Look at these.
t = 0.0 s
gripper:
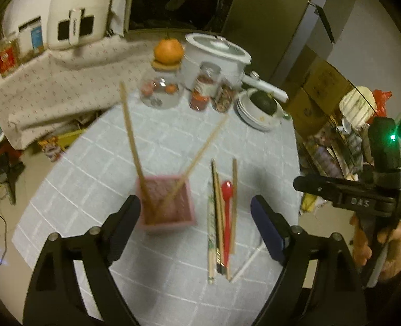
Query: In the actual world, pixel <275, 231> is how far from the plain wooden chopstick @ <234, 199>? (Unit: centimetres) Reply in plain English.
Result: The vector from pixel <275, 231> to the plain wooden chopstick @ <234, 199> has a length of 27.4 cm.
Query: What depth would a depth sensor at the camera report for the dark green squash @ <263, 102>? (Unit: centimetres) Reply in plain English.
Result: The depth at the dark green squash @ <263, 102> is 44.2 cm.
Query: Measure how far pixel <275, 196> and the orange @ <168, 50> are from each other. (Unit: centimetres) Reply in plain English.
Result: Pixel <275, 196> and the orange @ <168, 50> sit about 45.9 cm from each other.
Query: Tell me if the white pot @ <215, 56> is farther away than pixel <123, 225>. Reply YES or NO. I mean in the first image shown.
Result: YES
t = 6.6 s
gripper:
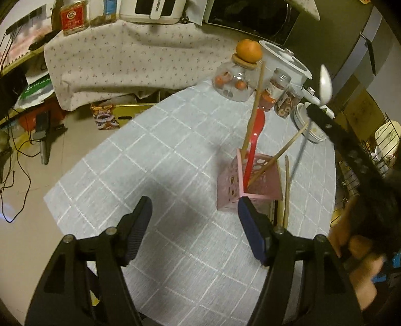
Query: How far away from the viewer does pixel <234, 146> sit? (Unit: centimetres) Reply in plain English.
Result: The estimated depth of pixel <234, 146> from the camera is 36.4 cm.
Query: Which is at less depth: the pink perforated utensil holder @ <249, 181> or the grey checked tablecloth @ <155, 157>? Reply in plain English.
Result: Of the grey checked tablecloth @ <155, 157> and the pink perforated utensil holder @ <249, 181>, the one nearer the lens is the pink perforated utensil holder.
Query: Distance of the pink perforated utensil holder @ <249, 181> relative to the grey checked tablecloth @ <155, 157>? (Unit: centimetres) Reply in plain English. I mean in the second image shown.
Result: The pink perforated utensil holder @ <249, 181> lies at a distance from the grey checked tablecloth @ <155, 157> of about 17.9 cm.
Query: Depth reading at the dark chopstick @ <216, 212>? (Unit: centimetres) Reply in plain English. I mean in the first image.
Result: In camera coordinates, the dark chopstick @ <216, 212> has a depth of 31.5 cm.
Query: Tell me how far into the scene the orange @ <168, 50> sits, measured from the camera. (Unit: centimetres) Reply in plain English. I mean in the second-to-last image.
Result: Looking through the camera, the orange @ <168, 50> is about 31.6 cm away.
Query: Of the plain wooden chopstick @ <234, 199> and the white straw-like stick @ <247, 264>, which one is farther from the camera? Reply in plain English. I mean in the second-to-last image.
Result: Checking the white straw-like stick @ <247, 264> against the plain wooden chopstick @ <234, 199>, the farther from the camera turns out to be the plain wooden chopstick.
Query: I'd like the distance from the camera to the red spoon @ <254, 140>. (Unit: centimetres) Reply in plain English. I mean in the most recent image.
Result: From where the picture was taken, the red spoon @ <254, 140> is about 21.0 cm away.
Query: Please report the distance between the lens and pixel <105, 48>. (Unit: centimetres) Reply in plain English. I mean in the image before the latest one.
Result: In camera coordinates, pixel <105, 48> has a depth of 36.9 cm.
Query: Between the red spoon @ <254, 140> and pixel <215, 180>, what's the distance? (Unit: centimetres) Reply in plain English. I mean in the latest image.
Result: The real-world distance between the red spoon @ <254, 140> and pixel <215, 180> is approximately 12.7 cm.
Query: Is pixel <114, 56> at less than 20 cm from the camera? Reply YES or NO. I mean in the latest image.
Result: NO
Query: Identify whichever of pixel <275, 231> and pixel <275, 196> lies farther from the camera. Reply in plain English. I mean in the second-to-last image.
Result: Given pixel <275, 231> and pixel <275, 196>, the farther one from the lens is pixel <275, 196>.
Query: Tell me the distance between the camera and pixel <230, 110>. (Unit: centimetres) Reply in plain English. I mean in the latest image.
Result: The estimated depth of pixel <230, 110> from the camera is 42.5 cm.
